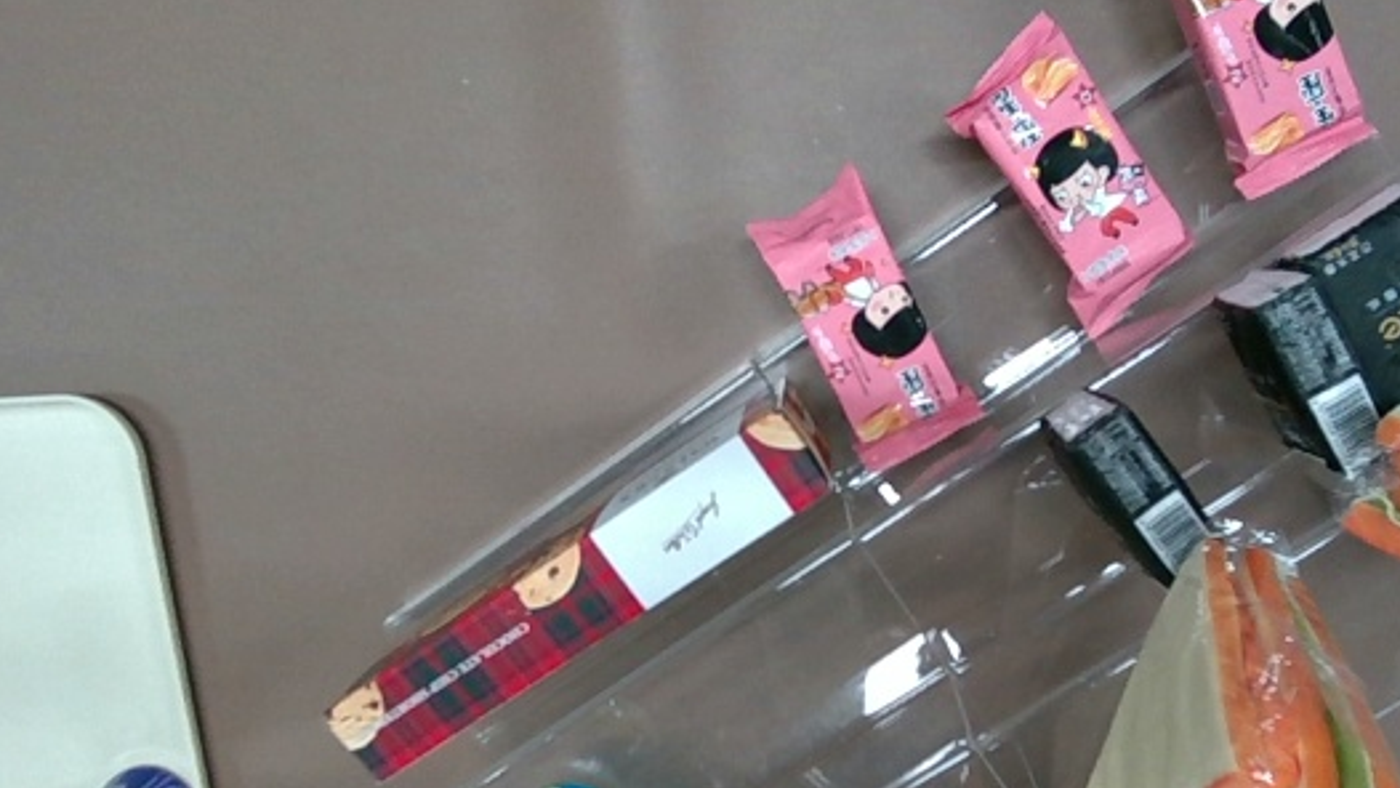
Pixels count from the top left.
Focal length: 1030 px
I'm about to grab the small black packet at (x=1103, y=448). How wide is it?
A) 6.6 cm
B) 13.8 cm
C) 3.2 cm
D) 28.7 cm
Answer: C)
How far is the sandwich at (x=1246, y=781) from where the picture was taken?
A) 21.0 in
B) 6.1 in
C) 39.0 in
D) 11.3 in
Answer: D)
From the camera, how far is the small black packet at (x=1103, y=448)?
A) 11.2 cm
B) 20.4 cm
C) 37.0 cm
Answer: C)
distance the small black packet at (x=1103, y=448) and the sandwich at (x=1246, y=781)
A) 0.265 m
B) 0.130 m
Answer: B)
